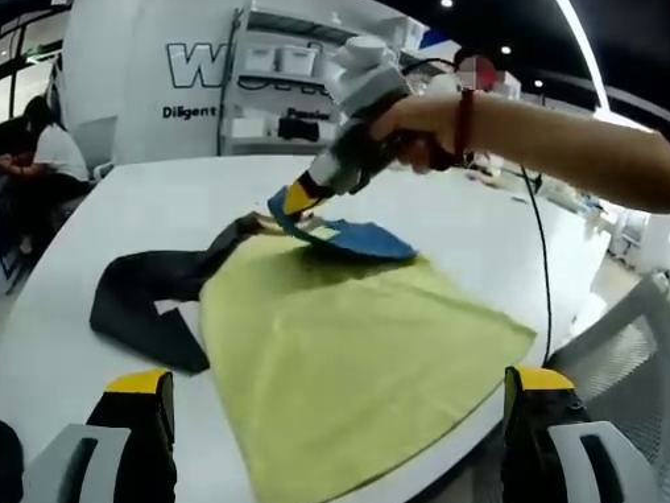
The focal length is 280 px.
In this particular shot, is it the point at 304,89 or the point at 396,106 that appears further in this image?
the point at 304,89

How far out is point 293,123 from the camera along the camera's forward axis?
2179 millimetres

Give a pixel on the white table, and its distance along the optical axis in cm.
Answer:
(151, 215), 47.6 cm

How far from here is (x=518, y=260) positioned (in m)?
0.525

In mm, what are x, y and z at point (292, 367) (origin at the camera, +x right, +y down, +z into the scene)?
(-39, 105, 236)

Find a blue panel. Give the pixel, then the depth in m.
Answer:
(368, 239), 0.494 m

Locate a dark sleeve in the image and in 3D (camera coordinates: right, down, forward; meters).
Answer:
[144, 301], at (-0.214, 0.057, 0.258)

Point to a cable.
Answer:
(544,262)

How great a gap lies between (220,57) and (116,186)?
2.186 meters

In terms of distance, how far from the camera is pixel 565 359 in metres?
0.255

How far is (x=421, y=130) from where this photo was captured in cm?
21.6

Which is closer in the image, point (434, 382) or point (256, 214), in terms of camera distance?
point (434, 382)

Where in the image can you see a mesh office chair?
(632,341)

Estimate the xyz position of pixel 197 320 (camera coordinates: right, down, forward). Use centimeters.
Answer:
(-14.9, 7.4, 27.1)

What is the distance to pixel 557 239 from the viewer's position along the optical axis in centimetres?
73.8

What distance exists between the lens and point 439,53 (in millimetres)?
3228

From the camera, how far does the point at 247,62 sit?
1.749 m

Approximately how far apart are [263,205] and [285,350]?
1.349ft

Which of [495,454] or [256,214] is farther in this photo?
[256,214]

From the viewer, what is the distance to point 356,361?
0.832ft

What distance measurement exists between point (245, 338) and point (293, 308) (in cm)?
7.0

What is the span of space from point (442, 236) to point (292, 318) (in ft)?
1.343
